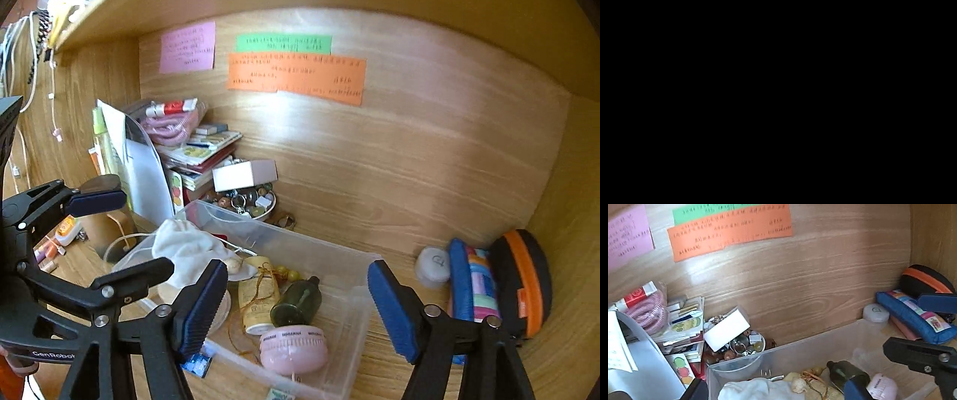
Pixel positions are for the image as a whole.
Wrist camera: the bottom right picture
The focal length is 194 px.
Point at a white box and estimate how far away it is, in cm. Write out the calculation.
Pixel: (728, 333)
Edge pixels: (720, 322), (733, 339)
Size in pixels = √((733 - 720)² + (339 - 322)²) = 21 px
Real size ≈ 3.3 cm
Distance = focal length × real size / size in pixels = 194 × 3.3 / 21 = 30.5 cm
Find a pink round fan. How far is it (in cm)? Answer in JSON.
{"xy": [883, 388], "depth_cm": 19.5}
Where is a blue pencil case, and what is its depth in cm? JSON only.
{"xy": [918, 321], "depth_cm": 29.8}
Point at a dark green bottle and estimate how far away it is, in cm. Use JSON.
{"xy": [846, 374], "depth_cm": 23.8}
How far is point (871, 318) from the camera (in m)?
0.392
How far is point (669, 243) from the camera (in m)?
0.260
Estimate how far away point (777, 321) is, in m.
0.387
